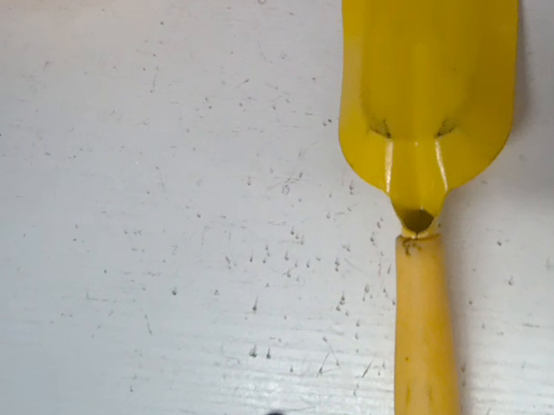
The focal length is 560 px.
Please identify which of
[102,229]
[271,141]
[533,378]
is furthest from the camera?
[102,229]

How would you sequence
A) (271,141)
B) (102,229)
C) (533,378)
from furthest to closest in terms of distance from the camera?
(102,229)
(271,141)
(533,378)

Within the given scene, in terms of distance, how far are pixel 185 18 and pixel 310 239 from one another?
10.4 centimetres

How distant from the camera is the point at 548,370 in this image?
20.0 cm

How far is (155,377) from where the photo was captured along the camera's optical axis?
0.270 meters

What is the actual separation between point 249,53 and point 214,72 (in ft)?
0.055

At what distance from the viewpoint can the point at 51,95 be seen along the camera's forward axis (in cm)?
28.5

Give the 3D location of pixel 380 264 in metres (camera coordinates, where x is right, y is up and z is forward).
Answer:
(0.042, -0.021, 0.226)

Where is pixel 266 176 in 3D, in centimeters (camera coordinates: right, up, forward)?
(-0.2, 1.3, 24.3)

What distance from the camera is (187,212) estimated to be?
26.0cm

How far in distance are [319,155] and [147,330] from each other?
0.333 ft

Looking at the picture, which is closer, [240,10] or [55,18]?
[240,10]

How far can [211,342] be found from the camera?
0.258m

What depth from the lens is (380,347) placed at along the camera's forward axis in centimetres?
22.7

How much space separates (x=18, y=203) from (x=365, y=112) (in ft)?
0.562

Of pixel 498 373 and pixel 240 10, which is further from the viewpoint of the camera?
pixel 240 10

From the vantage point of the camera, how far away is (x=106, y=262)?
0.278 meters

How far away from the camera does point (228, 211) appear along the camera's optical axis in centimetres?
25.2

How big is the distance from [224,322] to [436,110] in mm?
124

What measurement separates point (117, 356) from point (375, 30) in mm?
169

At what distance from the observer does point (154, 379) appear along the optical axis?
27.1 centimetres

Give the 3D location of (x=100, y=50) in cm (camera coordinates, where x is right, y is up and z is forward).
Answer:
(-7.3, 6.6, 27.3)

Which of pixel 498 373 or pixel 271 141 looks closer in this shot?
pixel 498 373
